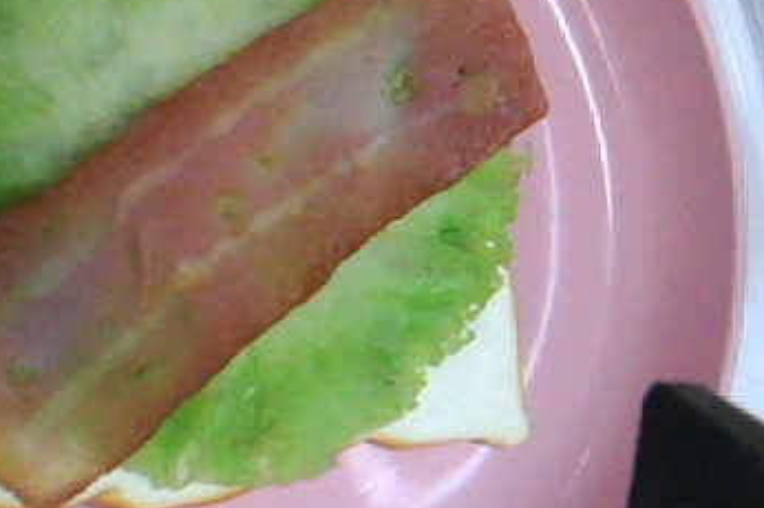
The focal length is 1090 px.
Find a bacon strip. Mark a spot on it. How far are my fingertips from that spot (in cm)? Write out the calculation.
Where the fingertips would meet: pixel (231, 470), depth ≈ 12.1 cm
Bacon strip: pixel (87, 308), depth ≈ 17.6 cm
Ahead = object depth - fingertip depth = 17.6 - 12.1 = 5.5 cm
Right of the fingertips ≈ -2.3 cm
Down from the fingertips ≈ -1.2 cm
Distance = √(ahead² + right² + down²) = √(5.5² + (-2.3)² + (-1.2)²) = 6.1 cm
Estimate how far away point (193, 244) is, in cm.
18.0
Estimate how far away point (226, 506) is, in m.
0.220
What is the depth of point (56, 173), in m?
0.179
